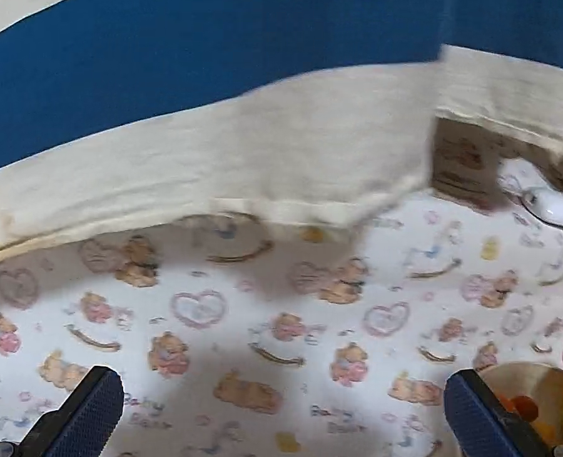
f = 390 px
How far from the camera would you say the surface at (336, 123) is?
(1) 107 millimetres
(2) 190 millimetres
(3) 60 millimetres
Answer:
(1)
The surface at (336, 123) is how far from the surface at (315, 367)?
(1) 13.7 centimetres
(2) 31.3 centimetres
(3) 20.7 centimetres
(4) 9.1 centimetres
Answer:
(3)
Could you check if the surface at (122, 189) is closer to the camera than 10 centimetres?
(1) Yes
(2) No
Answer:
(2)
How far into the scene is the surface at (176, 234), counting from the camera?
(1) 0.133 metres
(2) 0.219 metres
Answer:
(2)
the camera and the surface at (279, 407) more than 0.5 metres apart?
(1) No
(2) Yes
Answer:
(1)
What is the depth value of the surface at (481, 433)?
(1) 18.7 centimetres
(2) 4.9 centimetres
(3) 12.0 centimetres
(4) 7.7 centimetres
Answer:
(4)
